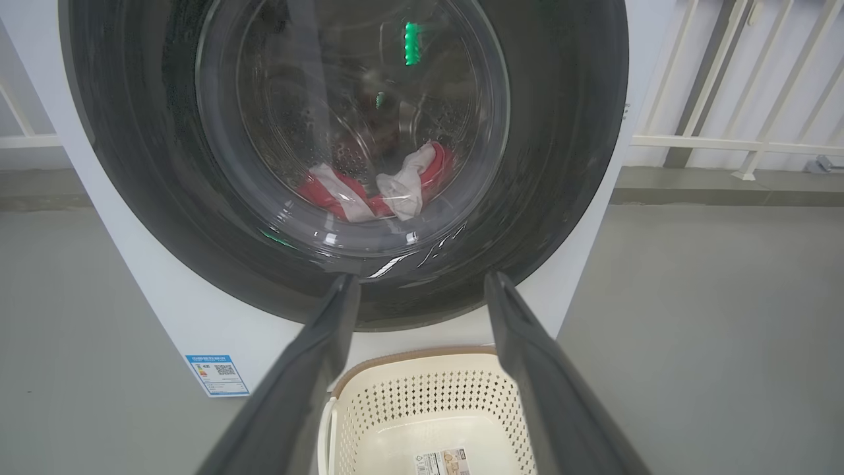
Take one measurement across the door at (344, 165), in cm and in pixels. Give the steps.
Actual size ≈ 47.1 cm
Endpoints: (103, 165), (607, 165)
Size in the image = 607 - 103 = 504 px
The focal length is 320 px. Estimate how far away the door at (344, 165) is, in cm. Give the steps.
Distance = focal length · actual size / size in the image = 320 · 47.1 / 504 = 29.9 cm
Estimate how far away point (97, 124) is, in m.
0.251
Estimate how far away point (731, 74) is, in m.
1.117
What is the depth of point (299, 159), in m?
0.446
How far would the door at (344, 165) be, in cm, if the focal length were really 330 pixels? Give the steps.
Distance = focal length · actual size / size in the image = 330 · 47.1 / 504 = 30.8 cm
